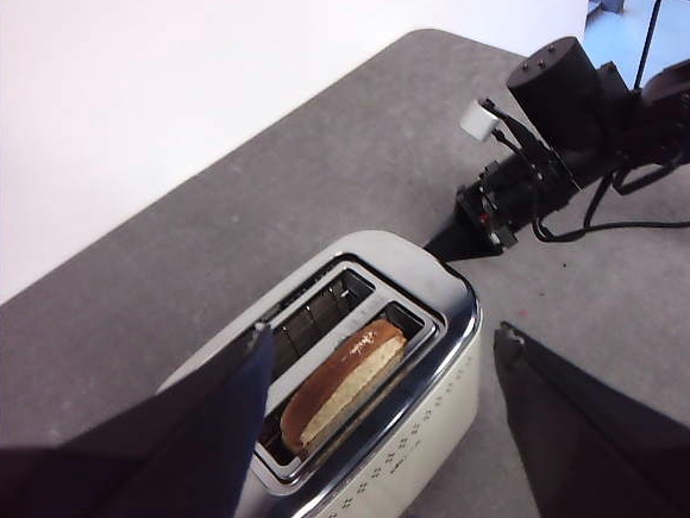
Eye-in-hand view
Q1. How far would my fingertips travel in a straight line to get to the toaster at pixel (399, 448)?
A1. 27.9 centimetres.

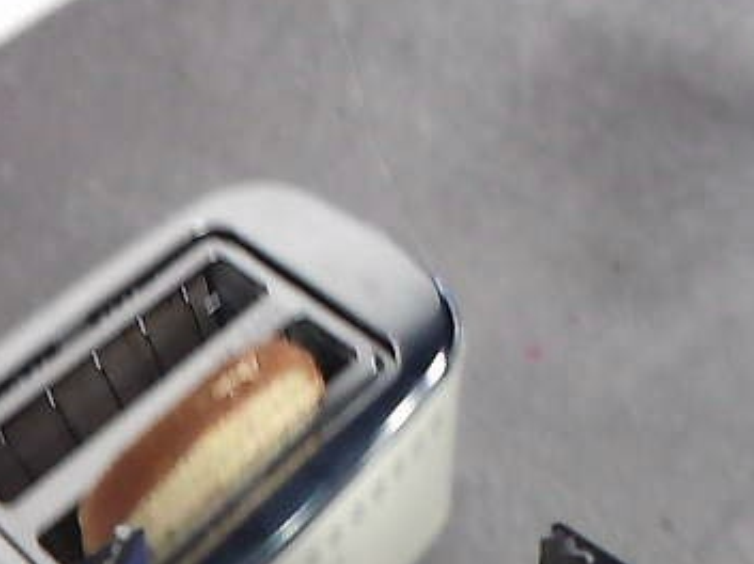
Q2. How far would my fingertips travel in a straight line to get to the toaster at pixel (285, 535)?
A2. 22.6 centimetres.

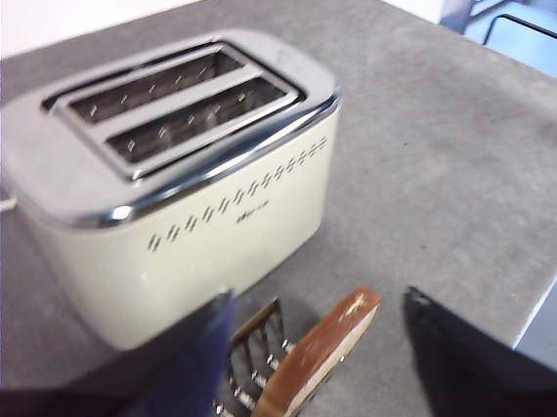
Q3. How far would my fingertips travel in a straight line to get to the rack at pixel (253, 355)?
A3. 28.0 centimetres.

